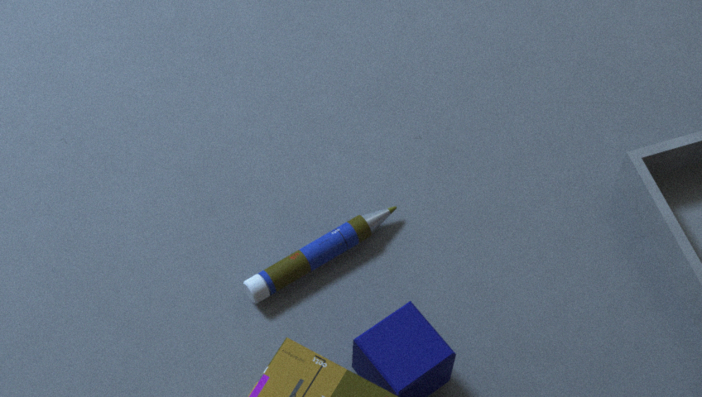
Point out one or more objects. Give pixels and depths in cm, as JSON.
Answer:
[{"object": "cube", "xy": [404, 355], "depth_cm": 58.6}]

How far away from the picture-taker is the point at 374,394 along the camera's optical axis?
1.881 feet

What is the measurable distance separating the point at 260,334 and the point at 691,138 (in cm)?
28.9

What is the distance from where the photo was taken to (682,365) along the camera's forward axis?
0.629 m

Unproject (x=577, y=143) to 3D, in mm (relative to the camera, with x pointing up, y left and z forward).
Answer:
(36, -147, 709)

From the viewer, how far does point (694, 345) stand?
2.086 ft

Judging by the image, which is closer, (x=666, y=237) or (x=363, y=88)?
(x=666, y=237)

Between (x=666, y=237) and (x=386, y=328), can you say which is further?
(x=666, y=237)

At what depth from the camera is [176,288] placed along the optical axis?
2.129ft

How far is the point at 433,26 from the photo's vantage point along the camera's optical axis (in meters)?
0.759

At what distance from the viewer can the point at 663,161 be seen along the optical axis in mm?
681

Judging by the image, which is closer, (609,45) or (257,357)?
(257,357)

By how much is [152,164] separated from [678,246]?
1.066 feet

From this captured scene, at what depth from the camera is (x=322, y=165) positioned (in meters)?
0.697

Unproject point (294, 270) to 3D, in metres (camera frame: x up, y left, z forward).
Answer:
(-0.042, 0.033, 0.642)

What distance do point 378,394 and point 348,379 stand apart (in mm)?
18

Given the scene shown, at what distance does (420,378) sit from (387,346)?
25mm

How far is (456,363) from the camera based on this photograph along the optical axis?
24.69 inches
